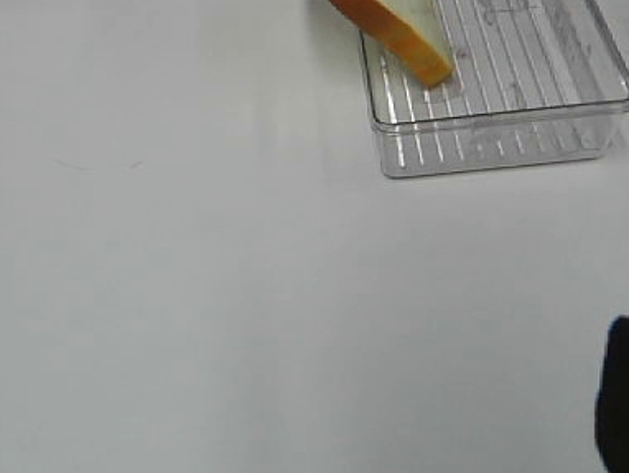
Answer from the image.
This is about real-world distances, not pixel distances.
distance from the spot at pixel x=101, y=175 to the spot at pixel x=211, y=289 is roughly 10.5 centimeters
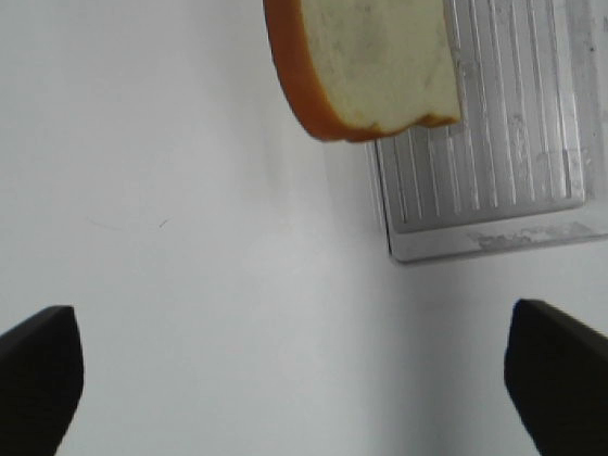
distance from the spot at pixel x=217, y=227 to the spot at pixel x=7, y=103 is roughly 15.3 centimeters
